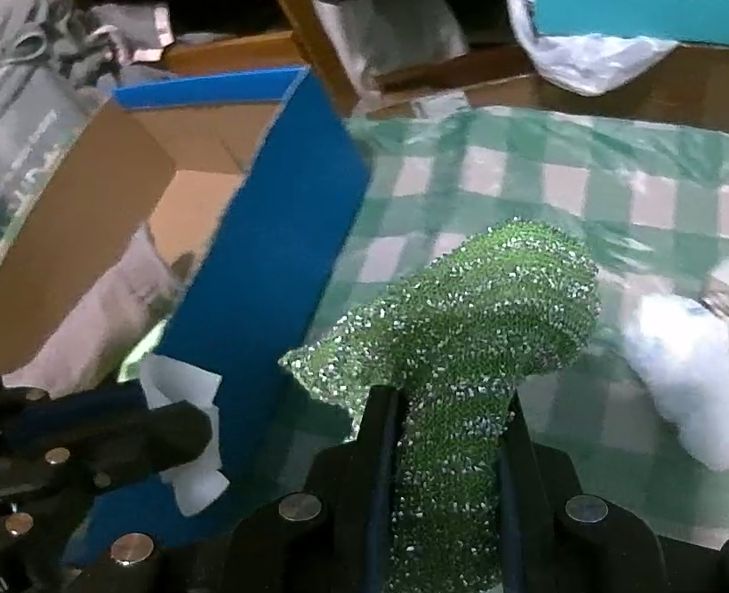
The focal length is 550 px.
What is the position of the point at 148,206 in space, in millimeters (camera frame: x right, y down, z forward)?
(-204, -81, 482)

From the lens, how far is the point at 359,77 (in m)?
0.82

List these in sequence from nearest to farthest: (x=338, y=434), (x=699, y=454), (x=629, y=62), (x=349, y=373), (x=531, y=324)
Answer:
(x=531, y=324), (x=349, y=373), (x=699, y=454), (x=338, y=434), (x=629, y=62)

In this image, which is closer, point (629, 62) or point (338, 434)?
point (338, 434)

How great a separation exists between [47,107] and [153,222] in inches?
13.96

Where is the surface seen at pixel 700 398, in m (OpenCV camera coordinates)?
(0.156, 0.051, 0.220)

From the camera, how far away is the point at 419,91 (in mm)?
808

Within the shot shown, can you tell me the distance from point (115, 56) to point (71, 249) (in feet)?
2.46

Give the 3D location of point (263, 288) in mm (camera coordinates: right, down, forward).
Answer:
(-58, -4, 311)

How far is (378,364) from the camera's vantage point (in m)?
0.12

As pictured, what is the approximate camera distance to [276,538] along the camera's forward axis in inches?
2.93

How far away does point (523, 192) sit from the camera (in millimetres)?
333

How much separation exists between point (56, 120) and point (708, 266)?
0.78 metres

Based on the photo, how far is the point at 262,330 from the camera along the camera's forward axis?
0.32 metres

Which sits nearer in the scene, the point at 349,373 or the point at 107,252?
the point at 349,373

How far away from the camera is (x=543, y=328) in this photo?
10.6cm

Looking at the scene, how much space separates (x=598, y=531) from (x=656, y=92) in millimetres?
562

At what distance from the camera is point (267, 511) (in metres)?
0.08

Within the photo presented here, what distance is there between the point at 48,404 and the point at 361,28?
29.43 inches

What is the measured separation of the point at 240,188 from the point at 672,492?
272mm

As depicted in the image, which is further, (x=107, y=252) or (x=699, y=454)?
(x=107, y=252)

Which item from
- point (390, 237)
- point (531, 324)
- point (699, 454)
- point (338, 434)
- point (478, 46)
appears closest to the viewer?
point (531, 324)

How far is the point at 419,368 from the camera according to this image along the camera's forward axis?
111 mm
